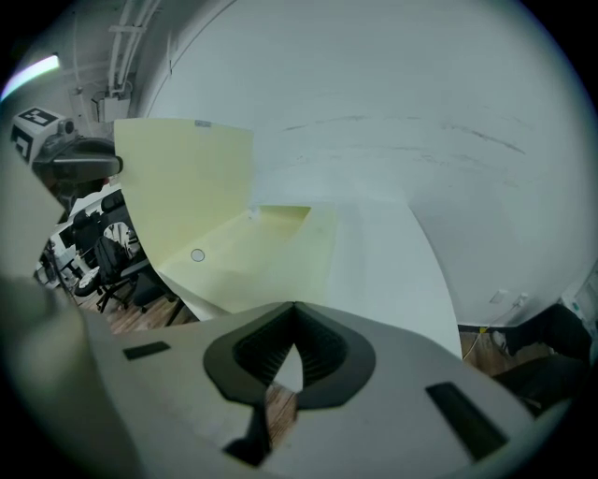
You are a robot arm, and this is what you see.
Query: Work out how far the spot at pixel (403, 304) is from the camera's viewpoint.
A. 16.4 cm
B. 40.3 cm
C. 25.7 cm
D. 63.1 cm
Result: A
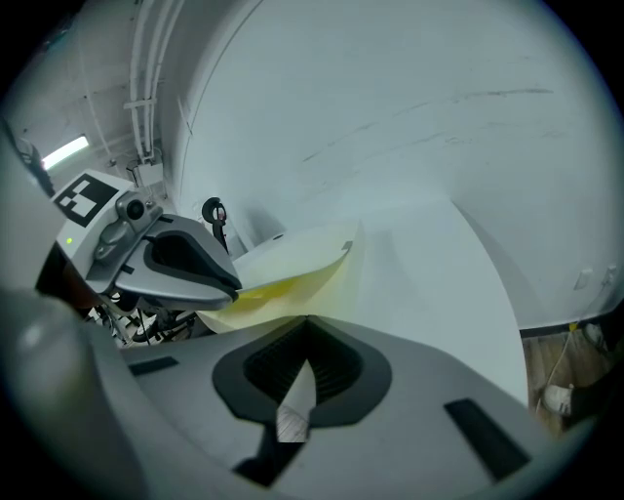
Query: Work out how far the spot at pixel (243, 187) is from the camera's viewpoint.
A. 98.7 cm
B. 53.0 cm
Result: A
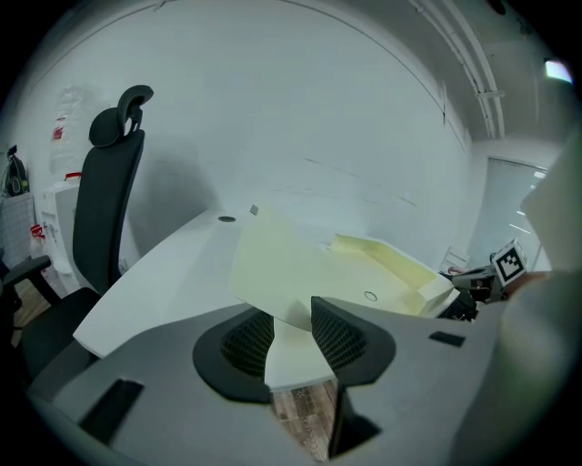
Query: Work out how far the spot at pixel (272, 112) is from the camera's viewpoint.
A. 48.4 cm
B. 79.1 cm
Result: A
